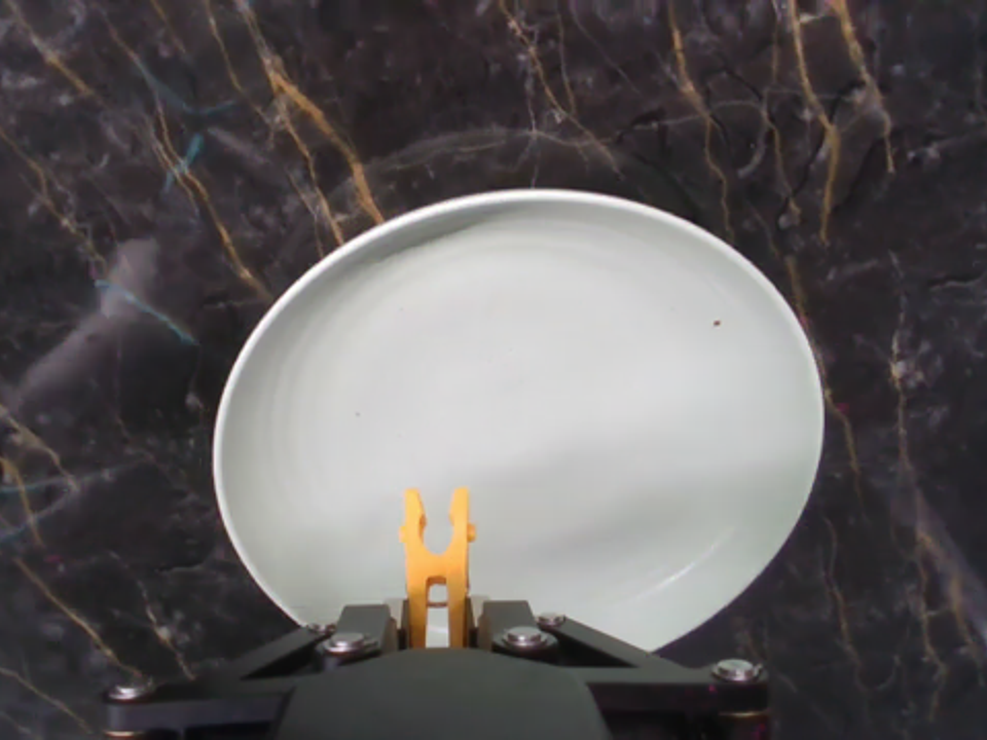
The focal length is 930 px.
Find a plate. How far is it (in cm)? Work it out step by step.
Position in the image: (535, 350)
Edges: (224, 390), (821, 436)
Size in the image = sqrt((821 - 224)^2 + (436 - 390)^2) = 599 px
Actual size: about 19.0 cm
Distance = focal length * actual size / size in the image = 930 * 19.0 / 599 = 29.5 cm
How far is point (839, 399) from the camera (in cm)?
33.1
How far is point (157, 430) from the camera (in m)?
0.323
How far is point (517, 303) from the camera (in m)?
0.300
